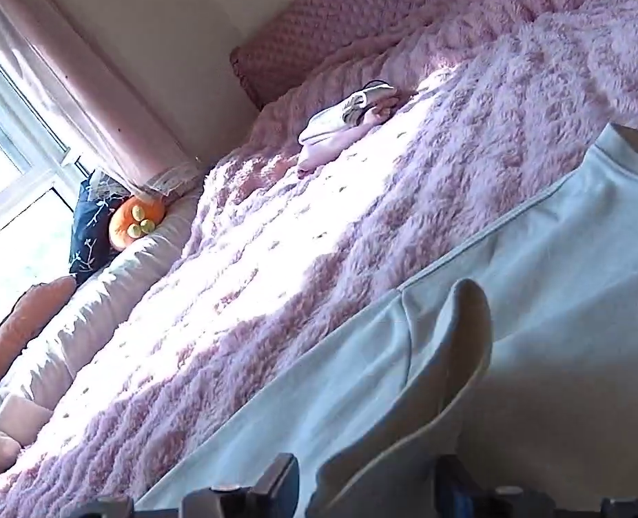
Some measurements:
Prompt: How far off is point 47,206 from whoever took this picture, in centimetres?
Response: 213.6 cm from the camera.

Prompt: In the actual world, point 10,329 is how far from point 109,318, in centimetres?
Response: approx 53.0 cm

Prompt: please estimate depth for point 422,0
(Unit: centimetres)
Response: Roughly 166.3 cm from the viewpoint.

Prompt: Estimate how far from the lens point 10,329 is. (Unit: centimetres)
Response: Close to 144.8 cm.

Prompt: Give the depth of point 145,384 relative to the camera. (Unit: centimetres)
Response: That's 56.2 cm.

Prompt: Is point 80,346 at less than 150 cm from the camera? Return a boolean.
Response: true

